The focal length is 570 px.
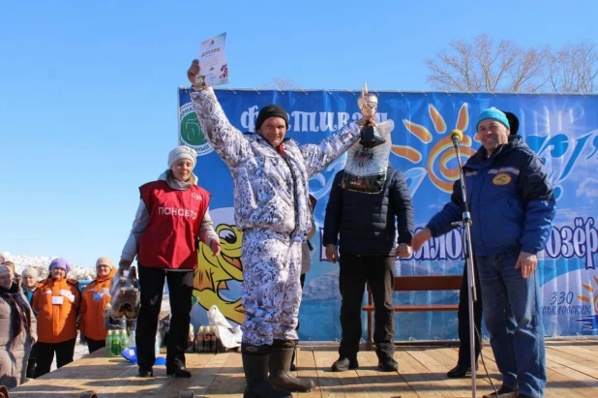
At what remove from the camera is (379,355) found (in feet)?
14.0

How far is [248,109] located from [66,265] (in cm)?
262

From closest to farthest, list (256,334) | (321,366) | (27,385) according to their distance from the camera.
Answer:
(256,334) → (27,385) → (321,366)

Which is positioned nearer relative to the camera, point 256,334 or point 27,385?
point 256,334

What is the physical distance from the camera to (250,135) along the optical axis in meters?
3.39

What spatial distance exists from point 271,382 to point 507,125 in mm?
2042

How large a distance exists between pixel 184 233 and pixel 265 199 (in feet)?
3.98

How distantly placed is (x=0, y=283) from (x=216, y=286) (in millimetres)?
2102

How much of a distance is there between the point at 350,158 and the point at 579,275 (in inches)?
143

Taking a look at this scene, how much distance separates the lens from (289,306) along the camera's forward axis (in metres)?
3.21

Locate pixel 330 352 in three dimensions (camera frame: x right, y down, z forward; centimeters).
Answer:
(29, 144, 533)

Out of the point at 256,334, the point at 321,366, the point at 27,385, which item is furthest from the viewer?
the point at 321,366

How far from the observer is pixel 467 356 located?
4.00m

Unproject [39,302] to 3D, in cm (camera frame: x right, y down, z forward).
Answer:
(-271, 108, 595)

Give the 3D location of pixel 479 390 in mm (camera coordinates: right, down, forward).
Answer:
(1113, 1181, 3523)

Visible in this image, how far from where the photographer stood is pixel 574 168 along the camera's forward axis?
648 centimetres

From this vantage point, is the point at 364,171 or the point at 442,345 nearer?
the point at 364,171

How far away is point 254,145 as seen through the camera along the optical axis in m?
3.24

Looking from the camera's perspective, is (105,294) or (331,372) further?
(105,294)

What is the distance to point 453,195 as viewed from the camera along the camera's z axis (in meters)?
3.63

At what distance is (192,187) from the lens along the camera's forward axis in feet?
14.0

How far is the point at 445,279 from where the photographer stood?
589 cm

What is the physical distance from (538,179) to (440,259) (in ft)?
11.2
